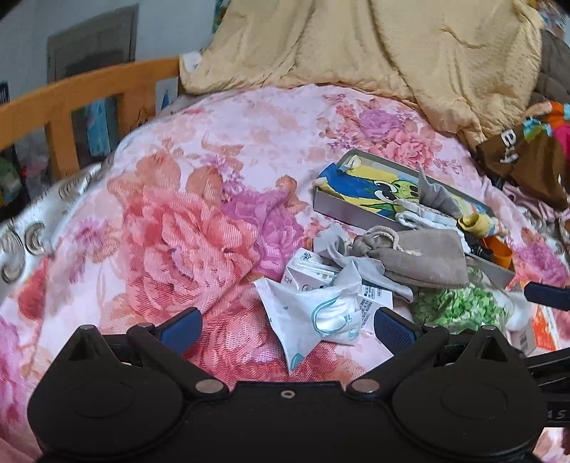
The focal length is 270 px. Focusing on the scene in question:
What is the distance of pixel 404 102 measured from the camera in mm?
651

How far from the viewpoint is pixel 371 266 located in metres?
0.27

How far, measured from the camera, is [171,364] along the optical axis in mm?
67

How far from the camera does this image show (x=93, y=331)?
77 mm

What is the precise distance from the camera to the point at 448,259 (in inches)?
9.99

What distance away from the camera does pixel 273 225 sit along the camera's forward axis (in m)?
0.32

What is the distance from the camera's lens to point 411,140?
0.61 m

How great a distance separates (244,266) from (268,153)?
0.22 metres

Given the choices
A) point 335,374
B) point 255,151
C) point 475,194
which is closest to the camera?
point 335,374

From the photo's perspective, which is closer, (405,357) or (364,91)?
(405,357)

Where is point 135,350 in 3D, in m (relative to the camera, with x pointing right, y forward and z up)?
(-0.054, 0.078, -0.037)

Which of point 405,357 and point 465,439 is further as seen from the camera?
point 405,357

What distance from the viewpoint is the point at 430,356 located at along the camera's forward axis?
0.240 ft

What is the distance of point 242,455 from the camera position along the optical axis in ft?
0.13

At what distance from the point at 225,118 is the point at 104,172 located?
0.21 meters

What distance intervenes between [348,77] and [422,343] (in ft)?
2.50

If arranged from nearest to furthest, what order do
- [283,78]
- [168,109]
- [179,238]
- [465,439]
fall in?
1. [465,439]
2. [179,238]
3. [168,109]
4. [283,78]

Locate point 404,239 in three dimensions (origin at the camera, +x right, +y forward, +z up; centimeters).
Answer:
(13.6, 29.1, 0.7)

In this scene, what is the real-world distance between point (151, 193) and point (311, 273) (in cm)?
16.9

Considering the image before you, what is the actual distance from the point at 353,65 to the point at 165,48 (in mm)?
991

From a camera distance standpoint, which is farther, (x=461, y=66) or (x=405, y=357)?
(x=461, y=66)

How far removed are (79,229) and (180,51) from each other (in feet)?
4.24

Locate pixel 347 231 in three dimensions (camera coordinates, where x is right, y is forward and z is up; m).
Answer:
(0.083, 0.364, 0.019)
